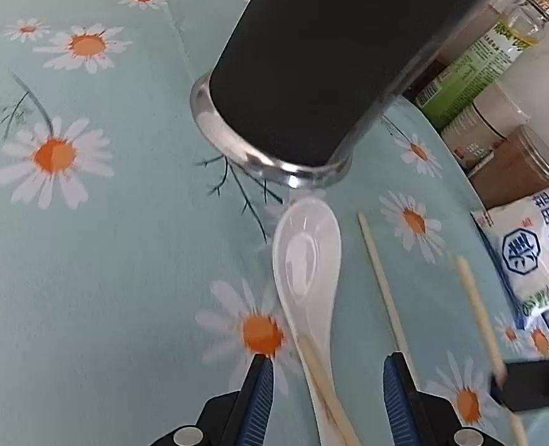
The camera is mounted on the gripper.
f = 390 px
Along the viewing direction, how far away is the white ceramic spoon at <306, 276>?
6.9 inches
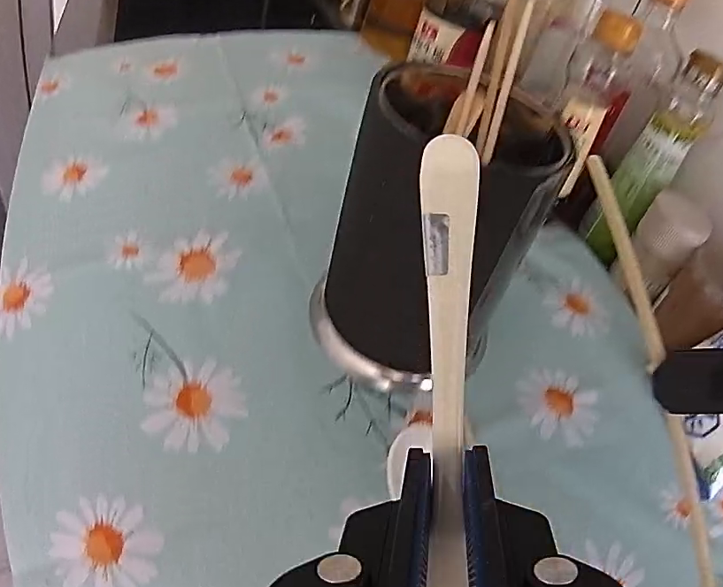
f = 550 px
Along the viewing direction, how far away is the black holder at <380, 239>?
10.6 inches
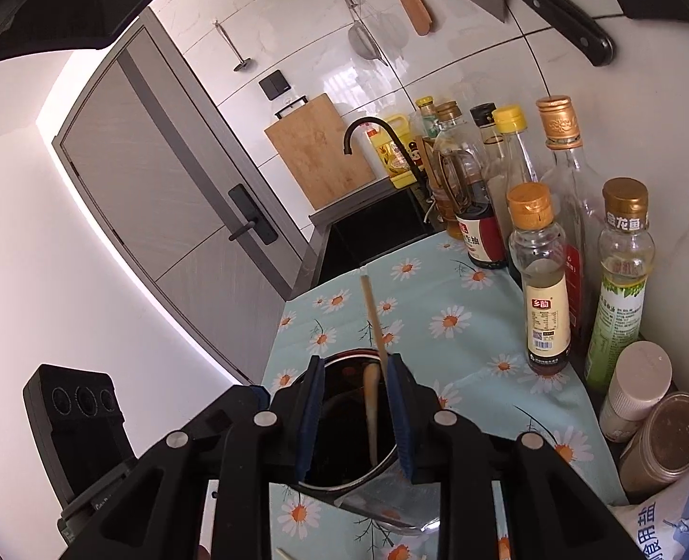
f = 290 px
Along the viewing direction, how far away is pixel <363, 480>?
4.8 inches
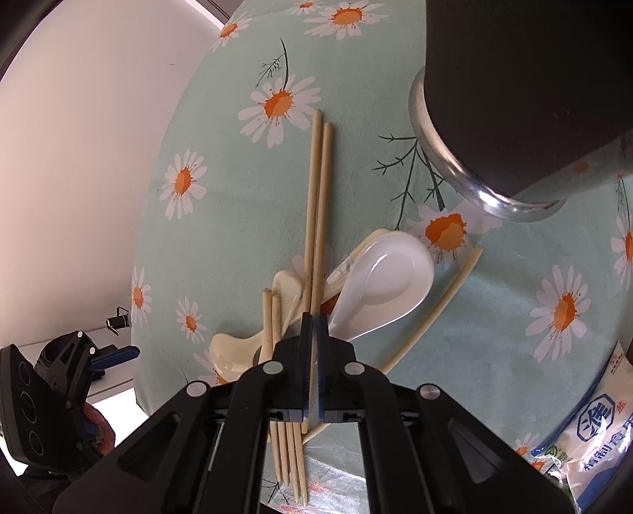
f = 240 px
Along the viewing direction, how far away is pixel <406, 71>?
4.4 inches
